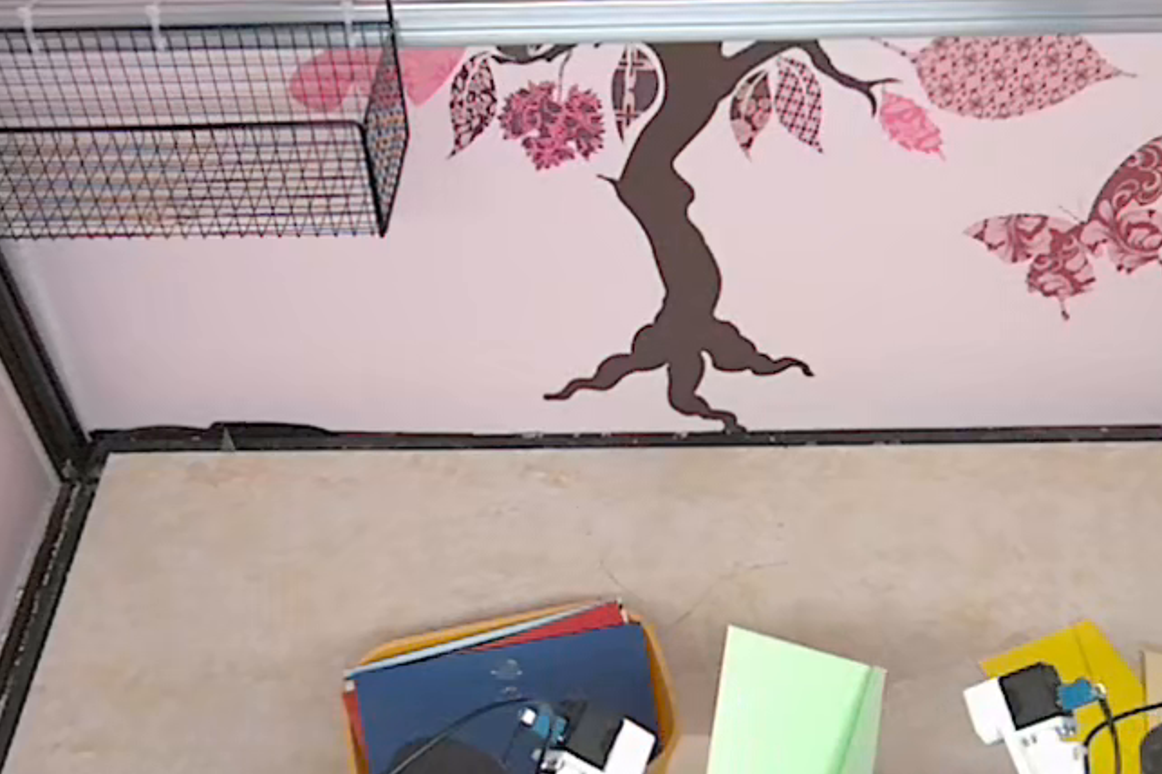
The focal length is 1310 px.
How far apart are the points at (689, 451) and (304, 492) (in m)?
0.361
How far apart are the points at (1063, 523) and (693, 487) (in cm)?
33.6
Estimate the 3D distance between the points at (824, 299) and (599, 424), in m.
0.244
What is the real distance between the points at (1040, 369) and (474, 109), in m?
0.568
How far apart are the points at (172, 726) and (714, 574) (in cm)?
46.5
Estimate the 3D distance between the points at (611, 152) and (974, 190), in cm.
30.4
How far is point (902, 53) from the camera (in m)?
1.006
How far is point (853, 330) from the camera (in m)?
1.204
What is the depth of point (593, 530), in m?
1.170
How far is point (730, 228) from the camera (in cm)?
112.8
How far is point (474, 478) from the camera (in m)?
1.218
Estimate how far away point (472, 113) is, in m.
1.050
